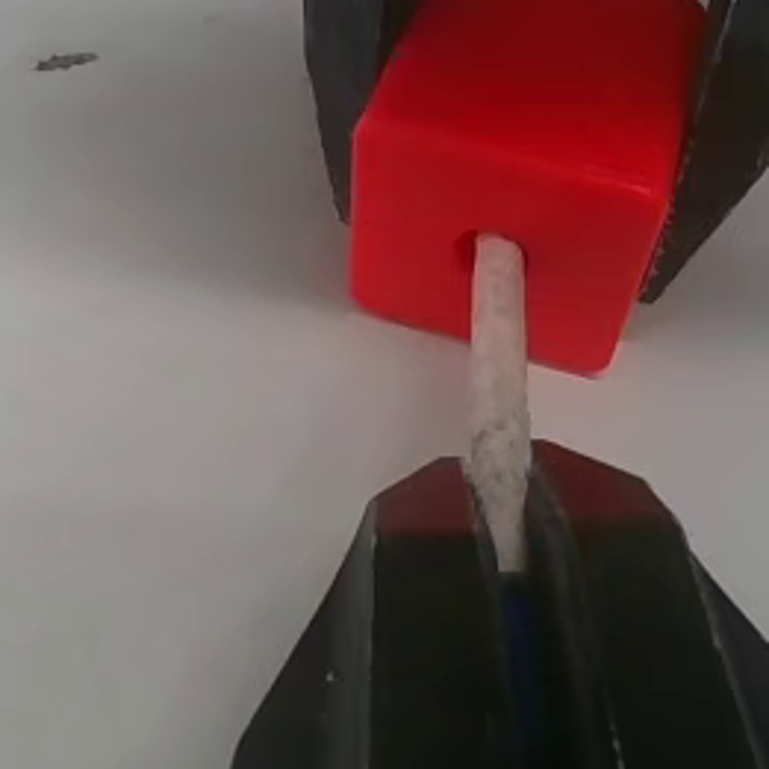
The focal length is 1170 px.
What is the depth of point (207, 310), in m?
0.12
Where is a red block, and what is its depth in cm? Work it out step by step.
Position in the image: (517, 160)
Endpoints: (364, 114), (671, 196)
Apparent size = √((671 - 364)² + (196 - 114)²) = 318 px
True size ≈ 2.8 cm
Distance = focal length × true size / apparent size = 1170 × 2.8 / 318 = 10.3 cm
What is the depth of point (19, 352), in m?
0.12
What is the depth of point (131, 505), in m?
0.11
